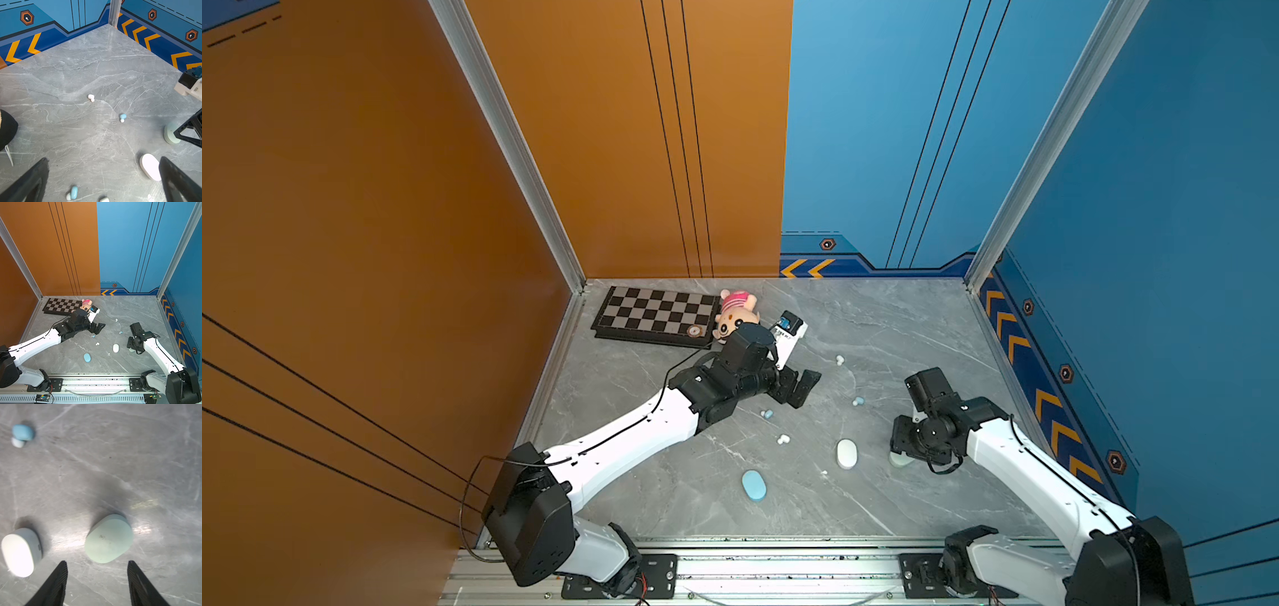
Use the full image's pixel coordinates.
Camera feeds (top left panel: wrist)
distance left right from fingers to the white earbud @ column 91, row 97 in cm? Answer in JSON. Use signs: + is left.
=> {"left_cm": 3.8}
Along the approach axis only, how far from the fingertips to the white earbud @ column 91, row 97 in cm? Answer in JSON.
=> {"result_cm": 27.6}
